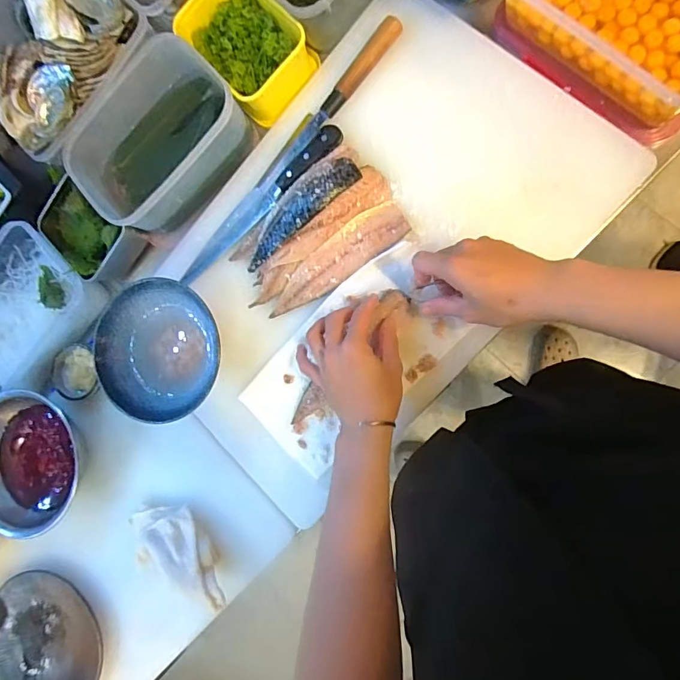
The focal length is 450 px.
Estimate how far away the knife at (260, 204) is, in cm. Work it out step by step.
Edges: (180, 280), (337, 126)
Actual size across the line of sight ≈ 28.9 cm
Size in the image = √((337 − 180)² + (280 − 126)²) = 220 px
Depth = focal length × actual size / size in the image = 450 × 28.9 / 220 = 59.1 cm
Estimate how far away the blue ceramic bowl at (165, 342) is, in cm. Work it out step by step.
Edges: (157, 277), (157, 424)
Actual size across the line of sight ≈ 18.9 cm
Size in the image = 424 − 277 = 147 px
Depth = focal length × actual size / size in the image = 450 × 18.9 / 147 = 57.9 cm
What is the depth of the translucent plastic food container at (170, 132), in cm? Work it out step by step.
Edges: (219, 74), (94, 209)
Actual size across the line of sight ≈ 24.4 cm
Size in the image = √((219 − 94)² + (209 − 74)²) = 184 px
Depth = focal length × actual size / size in the image = 450 × 24.4 / 184 = 59.7 cm
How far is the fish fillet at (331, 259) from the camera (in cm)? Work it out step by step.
Edges: (271, 314), (404, 216)
Actual size across the line of sight ≈ 20.7 cm
Size in the image = √((404 − 271)² + (314 − 216)²) = 165 px
Depth = focal length × actual size / size in the image = 450 × 20.7 / 165 = 56.5 cm
